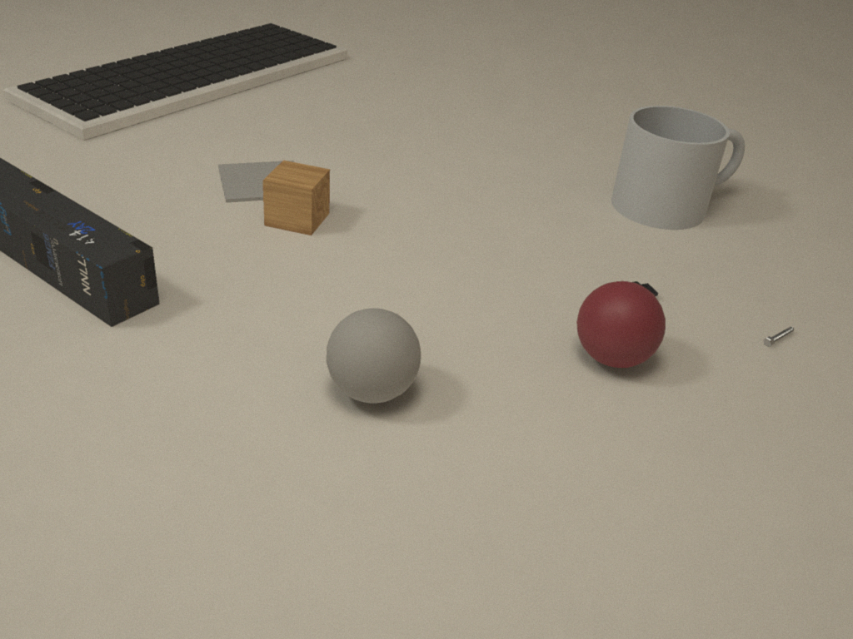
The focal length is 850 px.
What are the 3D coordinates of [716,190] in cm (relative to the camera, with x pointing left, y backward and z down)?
(-27.4, -80.5, -12.2)

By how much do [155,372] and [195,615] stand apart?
7.16 inches

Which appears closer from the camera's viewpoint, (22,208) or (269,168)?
(22,208)

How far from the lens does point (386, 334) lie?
48.7cm

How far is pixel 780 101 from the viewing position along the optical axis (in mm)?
1025

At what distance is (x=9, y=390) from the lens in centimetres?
50.2

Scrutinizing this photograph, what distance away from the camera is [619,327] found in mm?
530

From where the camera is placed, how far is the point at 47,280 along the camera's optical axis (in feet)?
1.944

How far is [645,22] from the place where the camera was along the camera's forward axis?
1265 mm

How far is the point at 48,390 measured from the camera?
50.5 centimetres

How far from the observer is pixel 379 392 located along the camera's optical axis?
0.491 m

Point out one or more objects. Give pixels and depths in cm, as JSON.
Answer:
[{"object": "bolt", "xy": [777, 336], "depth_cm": 60.3}, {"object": "ball", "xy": [373, 355], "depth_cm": 48.2}]

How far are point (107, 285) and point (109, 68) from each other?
1.467 feet

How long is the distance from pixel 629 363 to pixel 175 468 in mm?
283

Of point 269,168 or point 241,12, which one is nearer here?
point 269,168

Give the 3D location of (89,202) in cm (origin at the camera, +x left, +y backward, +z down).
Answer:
(27.4, -69.3, -9.5)

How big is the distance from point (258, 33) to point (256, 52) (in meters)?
0.068
